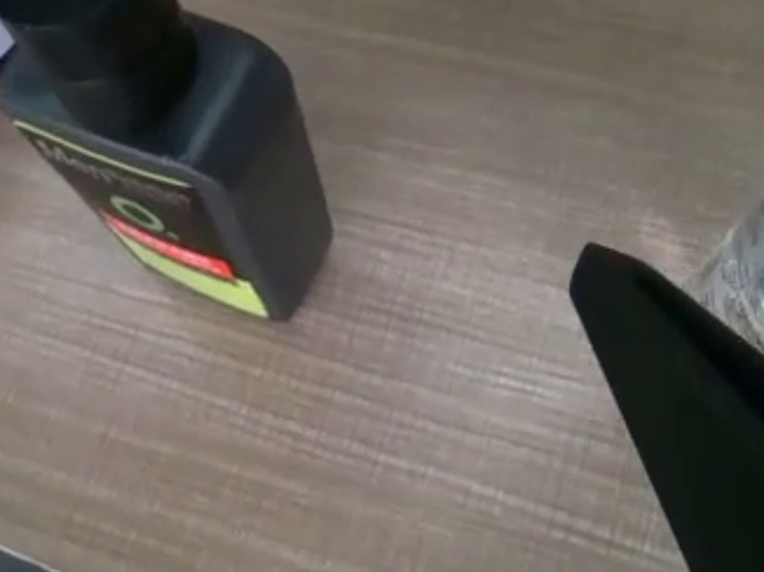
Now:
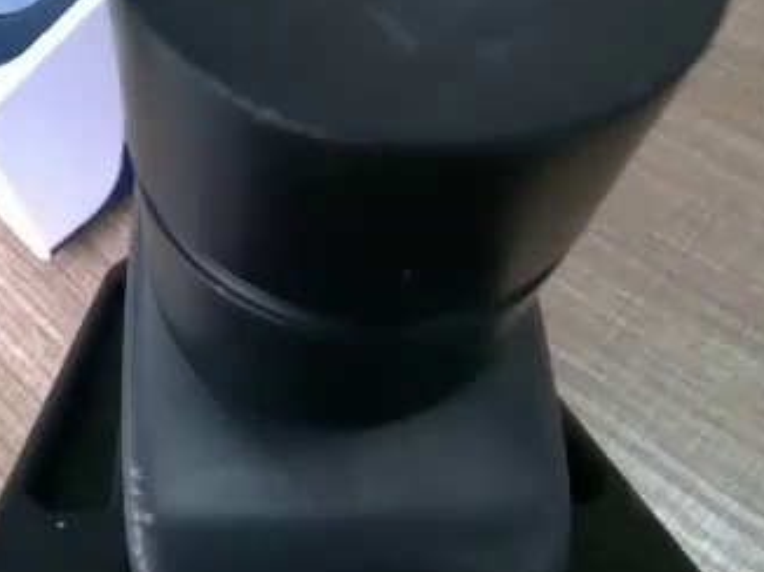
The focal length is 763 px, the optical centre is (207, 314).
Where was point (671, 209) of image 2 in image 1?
hidden
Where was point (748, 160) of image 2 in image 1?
[296, 33]
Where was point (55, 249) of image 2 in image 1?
out of view
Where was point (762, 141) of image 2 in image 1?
[301, 19]
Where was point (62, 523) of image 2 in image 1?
on the gripper
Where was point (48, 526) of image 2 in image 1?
on the gripper
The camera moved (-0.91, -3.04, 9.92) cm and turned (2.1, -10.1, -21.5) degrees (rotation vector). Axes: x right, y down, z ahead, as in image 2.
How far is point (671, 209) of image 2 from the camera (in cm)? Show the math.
In image 1: hidden, so can't triangulate
Depth by eye ≈ 17.1 cm
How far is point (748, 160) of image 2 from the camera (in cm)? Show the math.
In image 1: (296, 33)
Lens distortion: too large to triangulate
Depth by eye ≈ 17.1 cm
